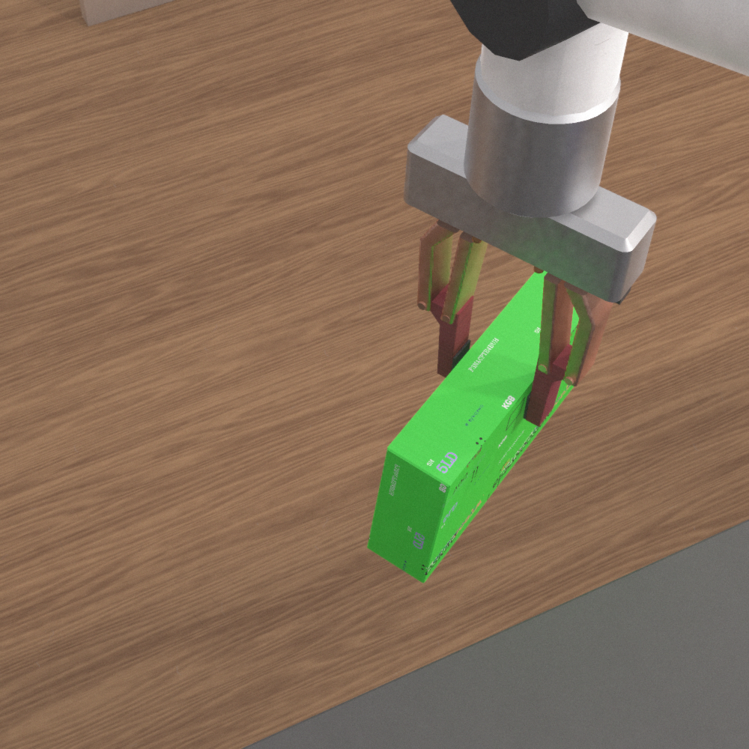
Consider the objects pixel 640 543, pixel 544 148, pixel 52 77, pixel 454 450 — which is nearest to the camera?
pixel 544 148

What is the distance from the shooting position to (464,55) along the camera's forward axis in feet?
8.599

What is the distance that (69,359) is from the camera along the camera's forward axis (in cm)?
220.1

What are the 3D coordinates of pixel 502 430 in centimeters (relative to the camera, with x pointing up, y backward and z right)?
(-2.9, -78.8, 6.6)

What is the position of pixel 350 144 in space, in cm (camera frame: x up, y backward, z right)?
(37.2, -248.2, -3.8)

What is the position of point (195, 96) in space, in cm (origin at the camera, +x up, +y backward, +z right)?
(46.4, -256.0, -29.8)

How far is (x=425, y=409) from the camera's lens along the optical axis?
772mm

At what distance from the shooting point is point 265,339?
2.221 meters

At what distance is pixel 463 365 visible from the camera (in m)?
0.792

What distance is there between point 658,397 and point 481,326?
276 millimetres

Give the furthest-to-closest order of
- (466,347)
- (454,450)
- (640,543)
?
(640,543), (466,347), (454,450)

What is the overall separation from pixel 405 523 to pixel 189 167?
174.0cm

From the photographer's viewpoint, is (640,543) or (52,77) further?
(52,77)

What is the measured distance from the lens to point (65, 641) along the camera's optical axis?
191.1cm

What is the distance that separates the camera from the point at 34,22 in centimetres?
269.0

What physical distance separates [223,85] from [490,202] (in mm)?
1964

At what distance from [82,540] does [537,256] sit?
1399 mm

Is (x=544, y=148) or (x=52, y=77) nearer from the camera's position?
(x=544, y=148)

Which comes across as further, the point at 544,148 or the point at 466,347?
the point at 466,347

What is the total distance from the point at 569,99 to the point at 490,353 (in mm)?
197

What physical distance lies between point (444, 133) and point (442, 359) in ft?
0.472

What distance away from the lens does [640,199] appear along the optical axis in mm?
2396

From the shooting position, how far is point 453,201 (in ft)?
2.361
